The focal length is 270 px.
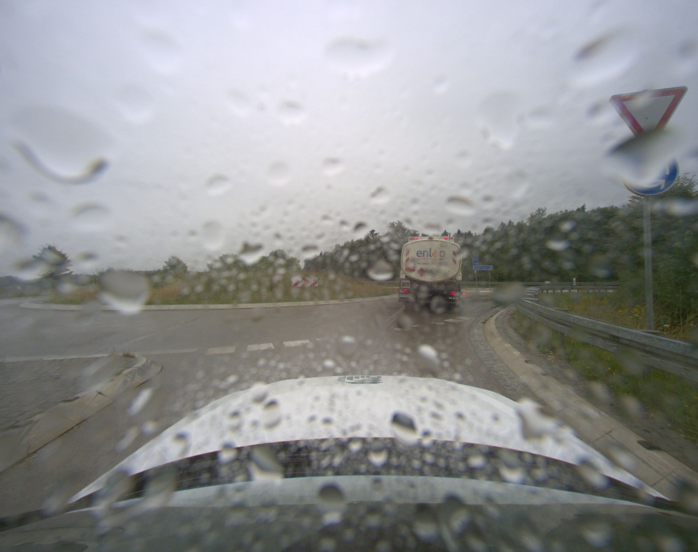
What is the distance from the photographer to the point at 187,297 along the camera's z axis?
14.2m

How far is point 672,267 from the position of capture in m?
7.71

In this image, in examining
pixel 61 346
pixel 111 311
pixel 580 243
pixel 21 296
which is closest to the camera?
pixel 61 346

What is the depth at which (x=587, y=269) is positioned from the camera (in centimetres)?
3932

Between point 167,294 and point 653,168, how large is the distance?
1728cm

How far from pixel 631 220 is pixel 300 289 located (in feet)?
59.3

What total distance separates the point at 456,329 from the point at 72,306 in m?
15.8

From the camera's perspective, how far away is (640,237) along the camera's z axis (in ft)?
41.6

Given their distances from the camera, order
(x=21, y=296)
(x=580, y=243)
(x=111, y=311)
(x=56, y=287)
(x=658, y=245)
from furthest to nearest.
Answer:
(x=580, y=243)
(x=56, y=287)
(x=21, y=296)
(x=658, y=245)
(x=111, y=311)

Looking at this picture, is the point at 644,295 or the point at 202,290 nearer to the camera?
the point at 644,295

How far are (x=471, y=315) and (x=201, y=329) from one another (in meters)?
8.98

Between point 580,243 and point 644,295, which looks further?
point 580,243

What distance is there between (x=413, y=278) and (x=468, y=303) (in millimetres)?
2280

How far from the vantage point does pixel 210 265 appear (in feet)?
75.3

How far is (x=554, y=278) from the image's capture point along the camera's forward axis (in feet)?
130

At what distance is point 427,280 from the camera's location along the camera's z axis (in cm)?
1072

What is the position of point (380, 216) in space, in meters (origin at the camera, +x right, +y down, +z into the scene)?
(1.29, -2.42, 10.98)

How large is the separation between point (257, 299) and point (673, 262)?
16.4 m

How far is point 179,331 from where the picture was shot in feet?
24.1

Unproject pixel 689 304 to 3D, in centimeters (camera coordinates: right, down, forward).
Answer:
(994, 82, 761)

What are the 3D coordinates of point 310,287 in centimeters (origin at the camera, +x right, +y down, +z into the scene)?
(-221, 65, 1584)

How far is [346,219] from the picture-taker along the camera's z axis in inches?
616
